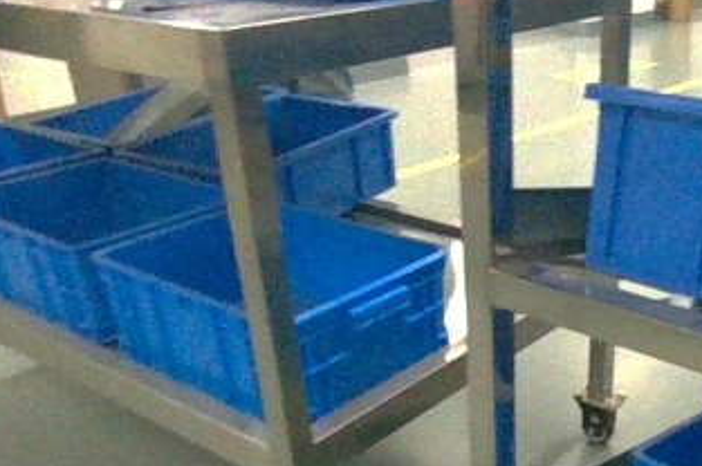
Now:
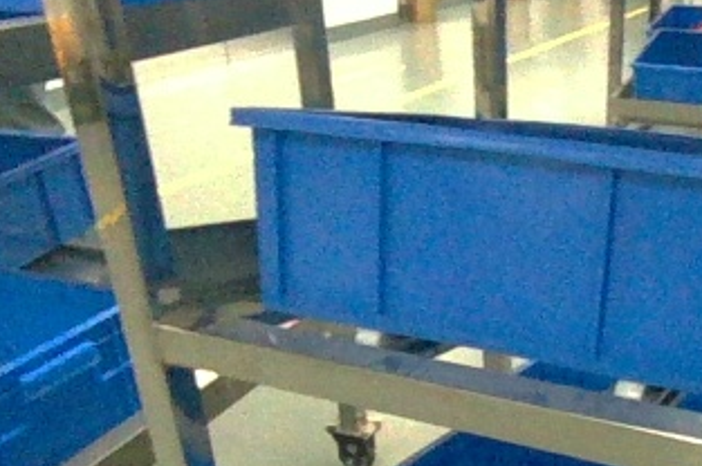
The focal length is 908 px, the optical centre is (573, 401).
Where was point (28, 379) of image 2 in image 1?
[355, 312]
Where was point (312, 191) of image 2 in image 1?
[651, 163]
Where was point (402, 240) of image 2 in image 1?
out of view
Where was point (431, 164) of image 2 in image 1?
out of view
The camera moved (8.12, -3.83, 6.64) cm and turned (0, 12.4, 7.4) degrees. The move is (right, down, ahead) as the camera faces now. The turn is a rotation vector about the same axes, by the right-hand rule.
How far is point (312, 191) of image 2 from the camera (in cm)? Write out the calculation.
Same point in image 1: (651, 163)
Lens distortion: small
Corrected for the turn = (651, 163) rotated by (0, -12.4, -7.4) degrees = (422, 166)
Disparity in x = 422 - 312 = 110 px
Pixels from centre = 422 - 573 = -151 px
Depth = (focal length * move right - pixels from centre * move ahead) / disparity = (908 * 8.12 - (-151) * 6.64) / 110 = (7372.96 - (-1002.64)) / 110 = 8375.6 / 110 = 76.1 cm
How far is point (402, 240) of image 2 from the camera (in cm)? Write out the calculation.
Same point in image 1: out of view, so can't triangulate
Estimated depth: about 73.5 cm
